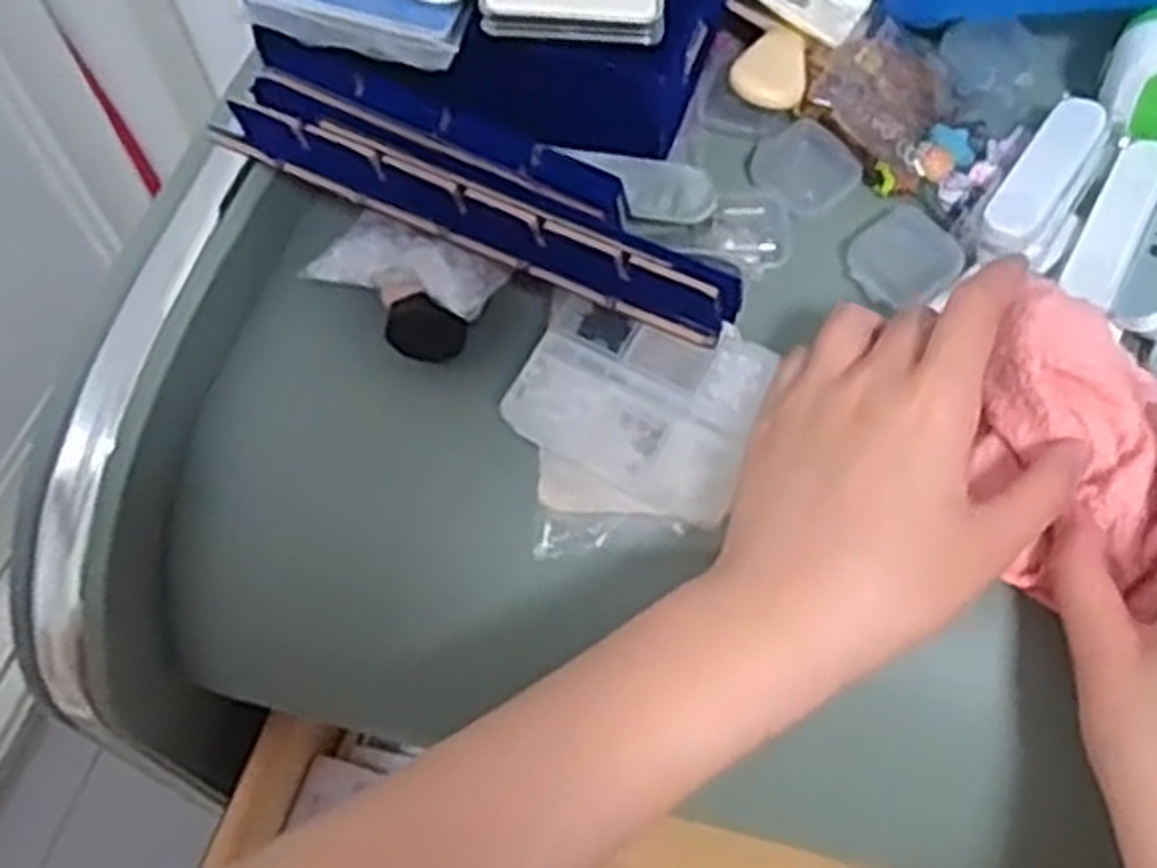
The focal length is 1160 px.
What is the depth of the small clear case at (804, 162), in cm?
44.5
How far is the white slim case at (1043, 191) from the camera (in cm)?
43.2
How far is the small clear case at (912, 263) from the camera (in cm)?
42.9
